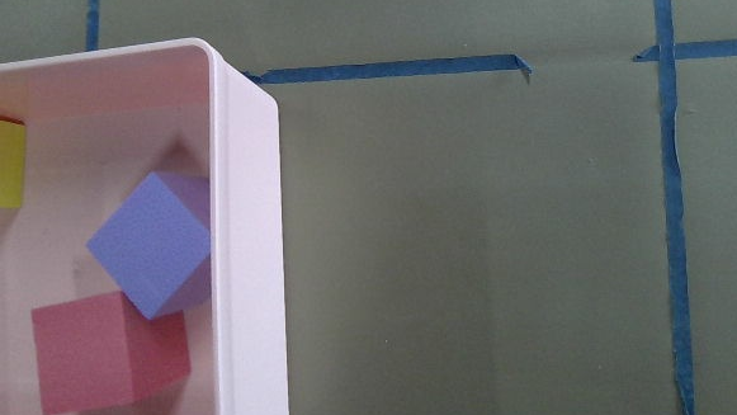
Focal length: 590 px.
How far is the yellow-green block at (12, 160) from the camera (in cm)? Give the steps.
Real size ≈ 6.1 cm
Endpoints: (12, 122), (12, 207)
Size in pixels = 207 - 122 = 85 px
Depth = focal length * real size / size in pixels = 590 * 6.1 / 85 = 42.3 cm
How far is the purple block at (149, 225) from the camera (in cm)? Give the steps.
Real size ≈ 8.2 cm
Endpoints: (149, 174), (149, 317)
Size in pixels = 317 - 174 = 143 px
Depth = focal length * real size / size in pixels = 590 * 8.2 / 143 = 33.8 cm
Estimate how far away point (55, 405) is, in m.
0.339
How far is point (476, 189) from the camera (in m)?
0.371
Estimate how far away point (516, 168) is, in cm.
36.8
